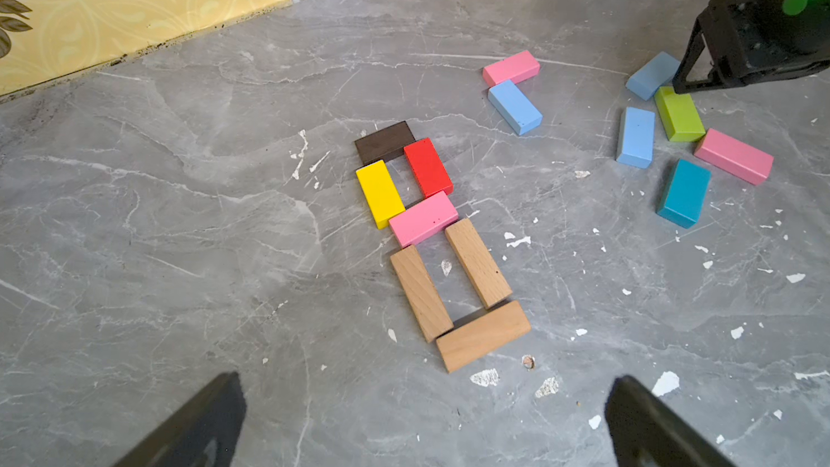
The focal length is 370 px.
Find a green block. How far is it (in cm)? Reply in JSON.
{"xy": [680, 118], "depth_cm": 38.2}
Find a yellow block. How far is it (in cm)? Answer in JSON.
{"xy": [379, 190], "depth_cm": 36.5}
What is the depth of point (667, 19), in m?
0.479
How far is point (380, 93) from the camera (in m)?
0.444
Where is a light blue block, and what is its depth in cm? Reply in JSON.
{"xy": [509, 101], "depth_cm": 40.9}
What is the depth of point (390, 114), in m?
0.428
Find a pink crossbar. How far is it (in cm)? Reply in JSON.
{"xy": [721, 150], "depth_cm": 36.6}
